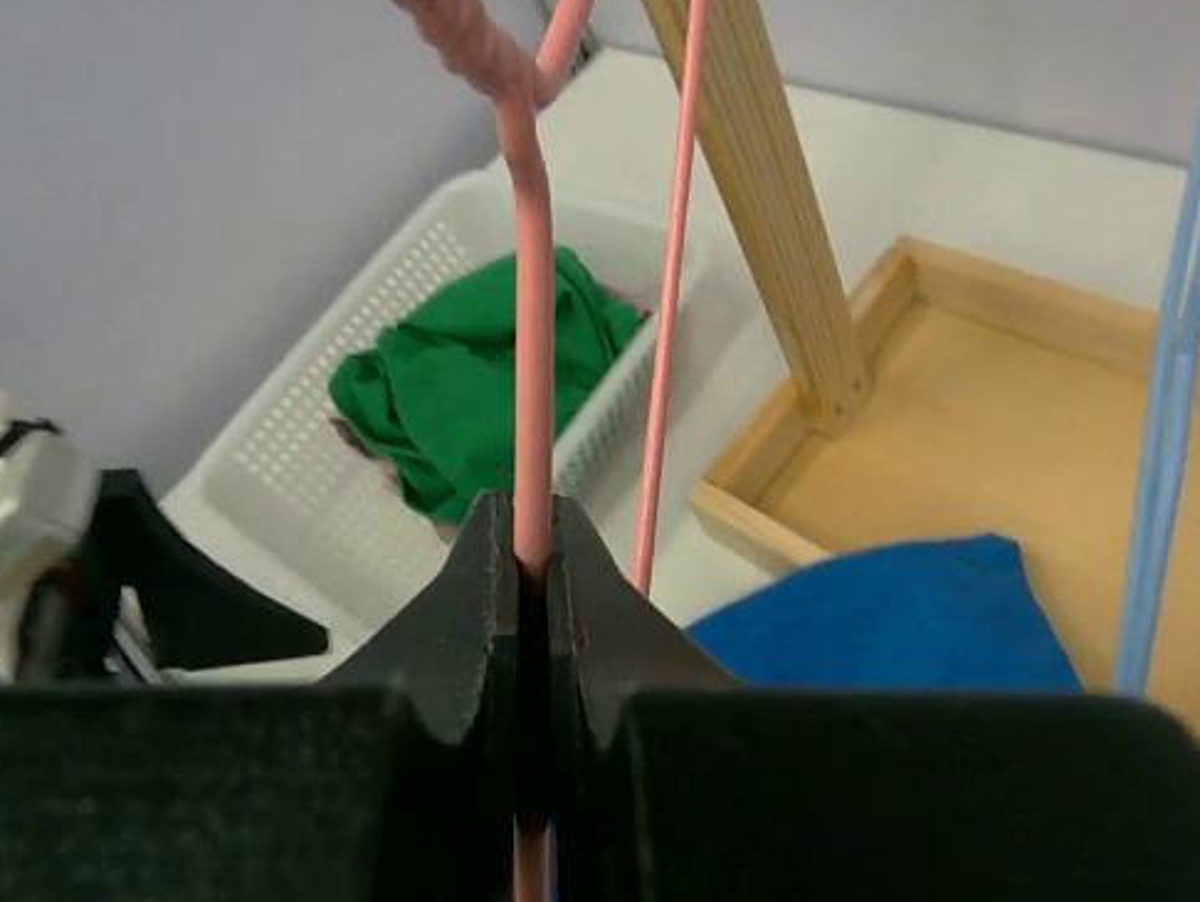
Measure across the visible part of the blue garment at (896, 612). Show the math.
Real span ~ 16.6 cm
Opposite edges: (719, 612), (1040, 612)
Apparent span = 1040 - 719 = 321 px
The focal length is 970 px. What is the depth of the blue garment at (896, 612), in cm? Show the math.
Depth = focal length * real span / apparent span = 970 * 16.6 / 321 = 50.2 cm
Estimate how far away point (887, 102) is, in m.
0.803
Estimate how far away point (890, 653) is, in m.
0.500
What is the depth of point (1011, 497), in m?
0.562
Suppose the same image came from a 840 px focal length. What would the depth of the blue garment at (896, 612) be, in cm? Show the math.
Depth = focal length * real span / apparent span = 840 * 16.6 / 321 = 43.4 cm
